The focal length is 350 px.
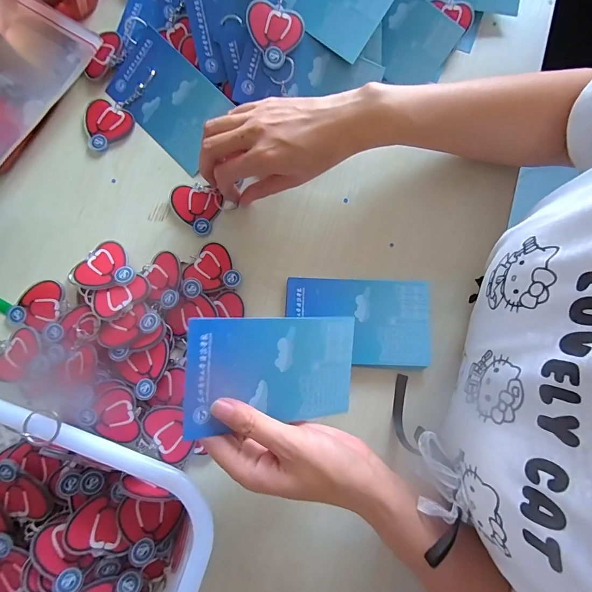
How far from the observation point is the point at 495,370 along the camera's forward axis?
237 millimetres

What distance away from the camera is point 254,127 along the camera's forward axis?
281 mm

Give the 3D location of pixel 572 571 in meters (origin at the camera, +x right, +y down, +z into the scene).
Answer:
(0.135, 0.134, 0.168)

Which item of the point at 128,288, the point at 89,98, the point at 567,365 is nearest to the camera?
the point at 567,365

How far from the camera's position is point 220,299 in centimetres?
32.9

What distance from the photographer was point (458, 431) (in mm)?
255

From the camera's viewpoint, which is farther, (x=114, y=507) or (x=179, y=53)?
(x=179, y=53)

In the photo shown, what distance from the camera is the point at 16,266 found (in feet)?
1.110

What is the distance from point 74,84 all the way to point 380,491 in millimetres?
476

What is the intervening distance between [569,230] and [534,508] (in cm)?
16.2

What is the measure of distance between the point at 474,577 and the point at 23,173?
1.758 ft

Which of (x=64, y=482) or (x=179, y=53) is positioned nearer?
(x=64, y=482)

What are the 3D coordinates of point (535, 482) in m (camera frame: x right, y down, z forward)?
(0.132, 0.103, 0.191)

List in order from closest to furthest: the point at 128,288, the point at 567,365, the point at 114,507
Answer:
the point at 567,365
the point at 114,507
the point at 128,288

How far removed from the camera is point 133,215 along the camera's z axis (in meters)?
0.348

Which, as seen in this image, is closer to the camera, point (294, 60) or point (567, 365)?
point (567, 365)

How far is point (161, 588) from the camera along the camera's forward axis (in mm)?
290

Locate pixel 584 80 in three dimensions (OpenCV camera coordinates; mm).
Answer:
(245, -183, 294)

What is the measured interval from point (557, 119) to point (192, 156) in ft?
1.097

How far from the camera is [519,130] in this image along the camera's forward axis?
0.991 ft

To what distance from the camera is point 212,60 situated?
341 mm

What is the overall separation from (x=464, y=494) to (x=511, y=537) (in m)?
0.037

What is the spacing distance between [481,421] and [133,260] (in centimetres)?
32.4
